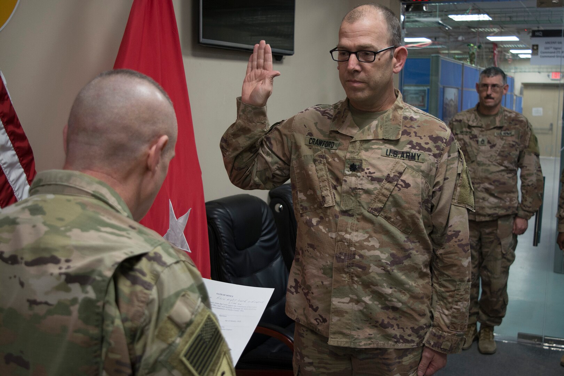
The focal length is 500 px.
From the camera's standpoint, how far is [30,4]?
1.62 m

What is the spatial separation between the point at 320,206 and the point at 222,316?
467 mm

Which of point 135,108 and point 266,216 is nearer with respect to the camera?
point 135,108

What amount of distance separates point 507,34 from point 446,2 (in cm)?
53

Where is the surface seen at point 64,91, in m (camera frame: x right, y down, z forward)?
(-0.77, -0.34, 1.77)

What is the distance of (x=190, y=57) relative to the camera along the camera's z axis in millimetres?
2449

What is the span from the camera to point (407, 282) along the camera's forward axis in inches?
59.3

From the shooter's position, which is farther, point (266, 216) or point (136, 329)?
point (266, 216)

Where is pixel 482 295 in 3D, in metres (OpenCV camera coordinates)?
(1.42, 0.76, 3.54)

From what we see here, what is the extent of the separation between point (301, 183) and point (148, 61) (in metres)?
0.75

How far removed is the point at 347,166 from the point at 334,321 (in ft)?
1.54

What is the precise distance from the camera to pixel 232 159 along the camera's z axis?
161 centimetres

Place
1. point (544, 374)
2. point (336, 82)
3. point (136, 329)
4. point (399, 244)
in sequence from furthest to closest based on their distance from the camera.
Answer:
point (336, 82) → point (544, 374) → point (399, 244) → point (136, 329)

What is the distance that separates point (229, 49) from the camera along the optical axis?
2.66 meters

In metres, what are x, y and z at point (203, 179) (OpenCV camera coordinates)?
(-0.41, -0.04, 2.63)

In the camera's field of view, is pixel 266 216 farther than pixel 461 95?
No

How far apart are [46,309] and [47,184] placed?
203 millimetres

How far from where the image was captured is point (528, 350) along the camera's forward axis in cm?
349

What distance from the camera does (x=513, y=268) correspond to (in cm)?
402

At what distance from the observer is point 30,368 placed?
741mm

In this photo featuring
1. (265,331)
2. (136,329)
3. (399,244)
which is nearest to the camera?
(136,329)

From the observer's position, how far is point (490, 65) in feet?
12.7

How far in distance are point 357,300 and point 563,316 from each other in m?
2.98
